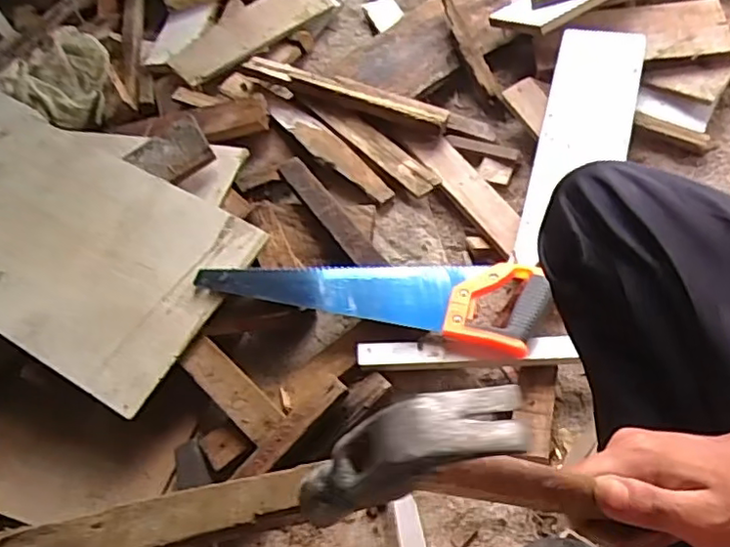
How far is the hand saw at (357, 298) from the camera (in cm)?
76.0
